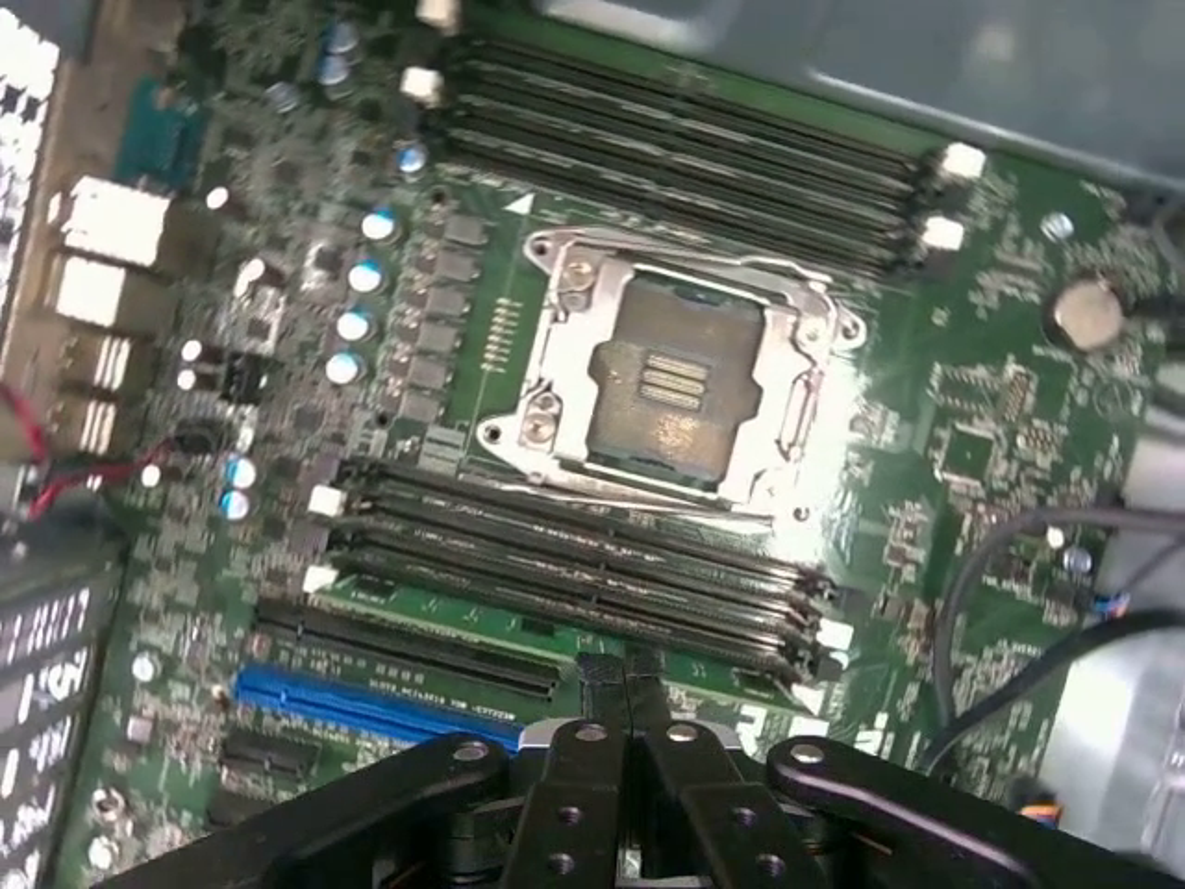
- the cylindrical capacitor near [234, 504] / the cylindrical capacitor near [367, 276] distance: 7 centimetres.
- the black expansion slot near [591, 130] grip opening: 4 centimetres.
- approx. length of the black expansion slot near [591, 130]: 14 centimetres.
